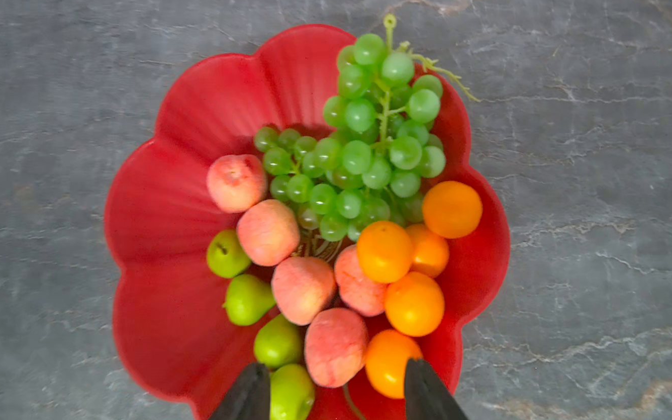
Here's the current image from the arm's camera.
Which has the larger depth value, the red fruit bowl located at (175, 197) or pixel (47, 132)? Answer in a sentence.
Of the red fruit bowl located at (175, 197) and pixel (47, 132), the one with the larger depth is pixel (47, 132).
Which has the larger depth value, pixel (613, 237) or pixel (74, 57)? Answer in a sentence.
Of pixel (613, 237) and pixel (74, 57), the one with the larger depth is pixel (74, 57).
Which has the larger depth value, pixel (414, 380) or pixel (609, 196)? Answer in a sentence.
Of pixel (414, 380) and pixel (609, 196), the one with the larger depth is pixel (609, 196).
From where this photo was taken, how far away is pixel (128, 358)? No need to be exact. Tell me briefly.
The photo places pixel (128, 358) at a depth of 21 cm.
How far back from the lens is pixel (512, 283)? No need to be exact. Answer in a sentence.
Seen from the camera, pixel (512, 283) lies at a depth of 24 cm.
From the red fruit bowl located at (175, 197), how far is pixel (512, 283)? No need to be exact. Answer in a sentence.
The vector from the red fruit bowl located at (175, 197) to pixel (512, 283) has a length of 25 cm.
